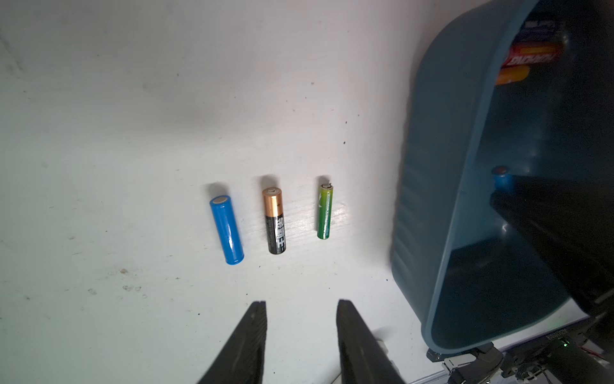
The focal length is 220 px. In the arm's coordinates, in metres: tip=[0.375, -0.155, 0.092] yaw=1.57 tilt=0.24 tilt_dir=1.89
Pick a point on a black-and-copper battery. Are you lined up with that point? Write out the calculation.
Black-and-copper battery: pixel (275, 221)
Spot straight below the gripper: (283, 226)
Gap right in the picture ≈ -0.005 m
Gap up in the picture ≈ 0.005 m
Picture right, in the arm's axes = (cos(yaw), sin(yaw)) = (cos(1.57), sin(1.57)) = (0.001, 1.000)
Picture up, in the arm's axes = (-sin(yaw), cos(yaw)) = (-1.000, 0.001)
Move = gap right × picture right + gap up × picture up = -0.005 × (0.001, 1.000) + 0.005 × (-1.000, 0.001) = (-0.005, -0.005) m
Target = tip + move = (0.375, -0.155) + (-0.005, -0.005) = (0.370, -0.160) m
Length of the move = √((-0.005)² + (-0.005)²) = 0.007 m
Lined up (within 0.02 m)? 0.007 < 0.02, so yes
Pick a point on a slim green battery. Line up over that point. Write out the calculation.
Slim green battery: pixel (324, 213)
Spot straight below the gripper: (283, 226)
Gap right in the picture ≈ 0.032 m
Gap up in the picture ≈ 0.004 m
Picture right, in the arm's axes = (cos(yaw), sin(yaw)) = (cos(1.57), sin(1.57)) = (0.001, 1.000)
Picture up, in the arm's axes = (-sin(yaw), cos(yaw)) = (-1.000, 0.001)
Move = gap right × picture right + gap up × picture up = 0.032 × (0.001, 1.000) + 0.004 × (-1.000, 0.001) = (-0.004, 0.032) m
Target = tip + move = (0.375, -0.155) + (-0.004, 0.032) = (0.371, -0.123) m
Length of the move = √((-0.004)² + 0.032²) = 0.032 m
Lined up to begin with (within 0.02 m)? 0.032 ≥ 0.02, so no
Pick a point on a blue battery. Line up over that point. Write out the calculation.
Blue battery: pixel (226, 229)
Spot straight below the gripper: (283, 226)
Gap right in the picture ≈ -0.039 m
Gap up in the picture ≈ 0.003 m
Picture right, in the arm's axes = (cos(yaw), sin(yaw)) = (cos(1.57), sin(1.57)) = (0.001, 1.000)
Picture up, in the arm's axes = (-sin(yaw), cos(yaw)) = (-1.000, 0.001)
Move = gap right × picture right + gap up × picture up = -0.039 × (0.001, 1.000) + 0.003 × (-1.000, 0.001) = (-0.003, -0.039) m
Target = tip + move = (0.375, -0.155) + (-0.003, -0.039) = (0.372, -0.194) m
Length of the move = √((-0.003)² + (-0.039)²) = 0.039 m
Lined up to begin with (within 0.02 m)? 0.039 ≥ 0.02, so no
